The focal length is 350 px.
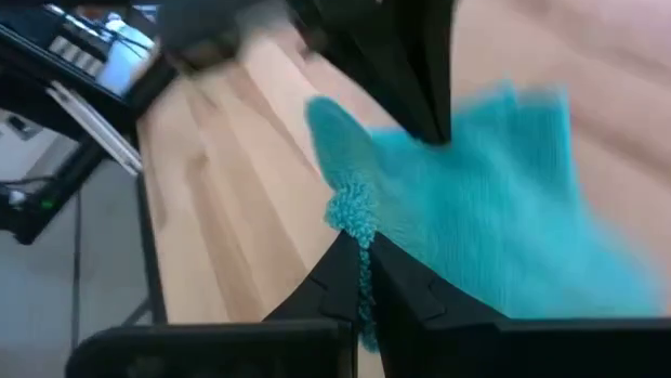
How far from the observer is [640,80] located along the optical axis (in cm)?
18.2

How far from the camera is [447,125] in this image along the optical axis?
0.170 m

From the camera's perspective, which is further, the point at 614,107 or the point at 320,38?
the point at 614,107

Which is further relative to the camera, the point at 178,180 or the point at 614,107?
the point at 178,180

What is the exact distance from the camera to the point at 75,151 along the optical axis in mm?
558

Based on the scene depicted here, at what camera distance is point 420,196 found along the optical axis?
0.662ft

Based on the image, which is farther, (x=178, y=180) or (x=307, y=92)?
(x=178, y=180)

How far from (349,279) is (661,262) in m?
0.158

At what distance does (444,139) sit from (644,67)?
0.385 feet

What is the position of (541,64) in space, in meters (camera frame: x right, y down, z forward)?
(0.128, -0.077, 0.215)

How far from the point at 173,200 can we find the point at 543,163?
0.352 m

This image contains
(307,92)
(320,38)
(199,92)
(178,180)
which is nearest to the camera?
(320,38)

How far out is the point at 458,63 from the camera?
250 mm

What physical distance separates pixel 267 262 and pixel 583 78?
0.241 metres

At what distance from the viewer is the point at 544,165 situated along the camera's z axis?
186 mm

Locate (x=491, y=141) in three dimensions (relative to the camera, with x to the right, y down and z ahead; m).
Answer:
(0.090, -0.028, 0.203)

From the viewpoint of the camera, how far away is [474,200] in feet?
0.630

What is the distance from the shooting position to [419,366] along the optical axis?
6.3cm

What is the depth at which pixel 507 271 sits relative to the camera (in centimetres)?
17.2

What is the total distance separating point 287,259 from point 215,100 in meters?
0.250

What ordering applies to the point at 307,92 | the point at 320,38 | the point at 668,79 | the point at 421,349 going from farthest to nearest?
the point at 307,92
the point at 668,79
the point at 320,38
the point at 421,349

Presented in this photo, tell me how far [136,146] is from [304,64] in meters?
0.297

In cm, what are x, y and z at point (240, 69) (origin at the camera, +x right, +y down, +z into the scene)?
(-11.4, -14.3, 42.2)
